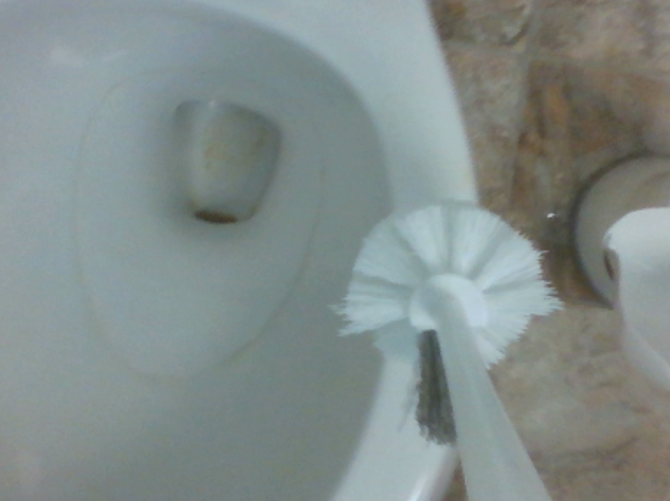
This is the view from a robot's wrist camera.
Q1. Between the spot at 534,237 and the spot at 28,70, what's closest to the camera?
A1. the spot at 28,70

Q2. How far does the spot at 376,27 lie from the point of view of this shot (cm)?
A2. about 51.1 cm

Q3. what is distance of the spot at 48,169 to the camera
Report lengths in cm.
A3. about 66.9 cm

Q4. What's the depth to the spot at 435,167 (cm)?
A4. about 51.1 cm

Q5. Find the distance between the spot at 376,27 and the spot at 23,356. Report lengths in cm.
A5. about 31.2 cm

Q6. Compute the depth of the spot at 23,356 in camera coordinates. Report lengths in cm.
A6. about 65.9 cm

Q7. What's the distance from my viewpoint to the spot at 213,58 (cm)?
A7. about 64.0 cm

